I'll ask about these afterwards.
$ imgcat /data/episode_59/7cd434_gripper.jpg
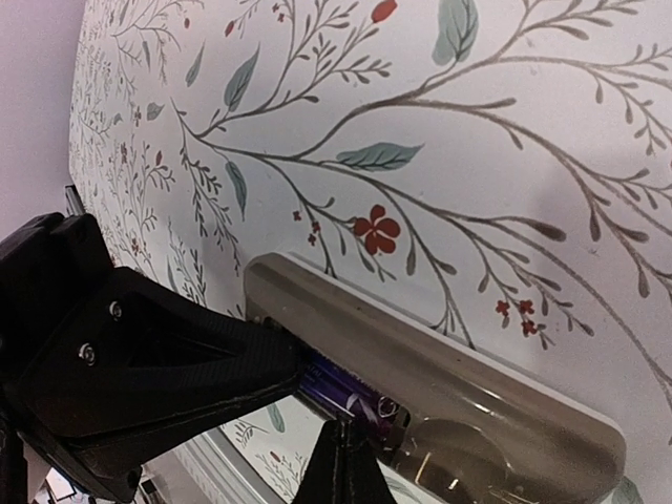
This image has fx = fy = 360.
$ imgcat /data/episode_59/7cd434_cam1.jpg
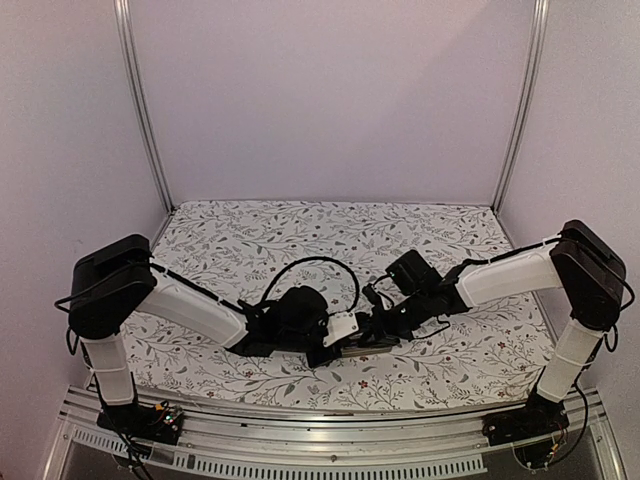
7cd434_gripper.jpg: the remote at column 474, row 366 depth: 82 mm
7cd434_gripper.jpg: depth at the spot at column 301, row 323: 104 mm
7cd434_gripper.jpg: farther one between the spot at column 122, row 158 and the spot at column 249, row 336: the spot at column 122, row 158
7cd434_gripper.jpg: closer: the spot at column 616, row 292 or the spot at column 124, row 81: the spot at column 616, row 292
